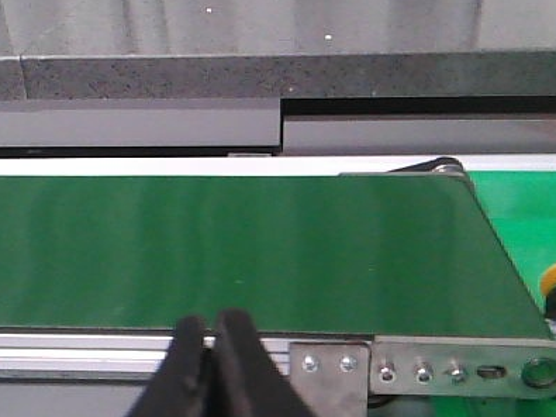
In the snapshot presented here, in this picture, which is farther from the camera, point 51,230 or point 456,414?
point 51,230

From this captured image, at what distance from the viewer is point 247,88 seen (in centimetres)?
57.5

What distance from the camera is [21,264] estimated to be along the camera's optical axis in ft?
1.117

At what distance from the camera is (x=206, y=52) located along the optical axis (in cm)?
56.6

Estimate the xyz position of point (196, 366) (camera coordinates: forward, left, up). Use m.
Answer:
(0.094, 0.011, -0.021)

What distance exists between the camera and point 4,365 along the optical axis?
11.87 inches

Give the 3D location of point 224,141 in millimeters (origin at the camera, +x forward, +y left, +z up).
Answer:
(615, 48, 60)

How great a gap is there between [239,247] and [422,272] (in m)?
0.090

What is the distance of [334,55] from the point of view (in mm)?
563

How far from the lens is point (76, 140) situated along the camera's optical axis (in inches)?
23.88

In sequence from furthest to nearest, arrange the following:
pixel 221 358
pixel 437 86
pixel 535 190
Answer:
pixel 437 86 → pixel 535 190 → pixel 221 358

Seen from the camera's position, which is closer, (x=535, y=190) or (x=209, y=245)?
(x=209, y=245)

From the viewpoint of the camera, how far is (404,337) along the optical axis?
0.298m

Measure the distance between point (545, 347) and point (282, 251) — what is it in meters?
0.125

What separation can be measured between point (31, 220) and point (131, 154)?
0.807 ft

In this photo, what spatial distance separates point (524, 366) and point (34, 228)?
0.249 m

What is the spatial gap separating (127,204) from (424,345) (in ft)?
0.613

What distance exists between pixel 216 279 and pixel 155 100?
0.295m

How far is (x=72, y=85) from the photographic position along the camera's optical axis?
567 millimetres

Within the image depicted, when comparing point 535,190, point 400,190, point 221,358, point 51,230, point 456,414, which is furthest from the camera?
point 535,190

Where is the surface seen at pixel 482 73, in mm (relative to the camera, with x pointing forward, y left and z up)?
(574, -162, 108)

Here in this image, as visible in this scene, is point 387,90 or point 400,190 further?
point 387,90

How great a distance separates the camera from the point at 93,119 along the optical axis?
59.6 cm
